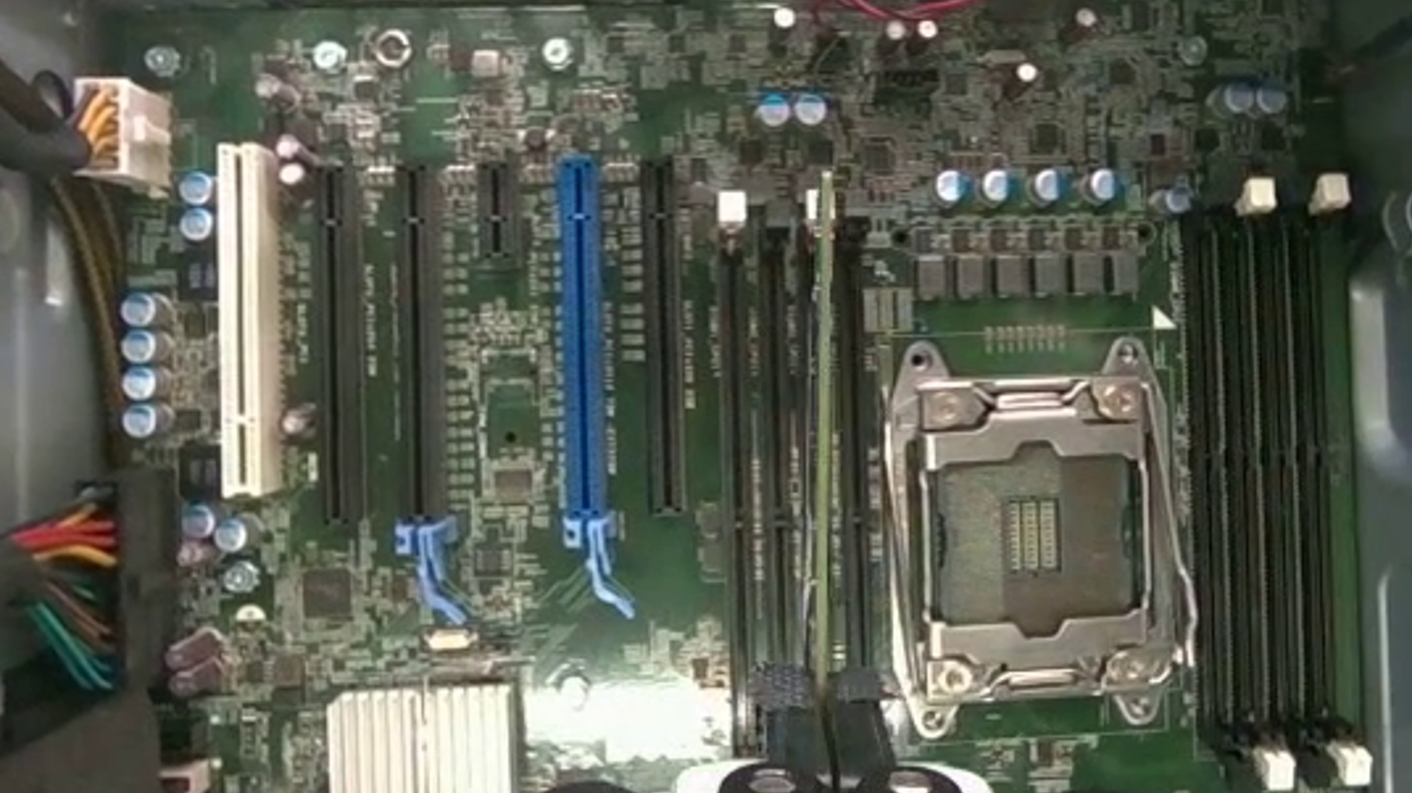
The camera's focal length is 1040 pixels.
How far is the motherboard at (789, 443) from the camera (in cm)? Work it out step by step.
Actual size ≈ 31.0 cm
Edge pixels: (181, 480), (1348, 410)
Size in the image = √((1348 − 181)² + (480 − 410)²) = 1169 px
Distance = focal length × actual size ÷ size in the image = 1040 × 31.0 ÷ 1169 = 27.6 cm
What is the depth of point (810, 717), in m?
0.12
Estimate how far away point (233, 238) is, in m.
0.25
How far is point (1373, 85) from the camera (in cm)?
27.4
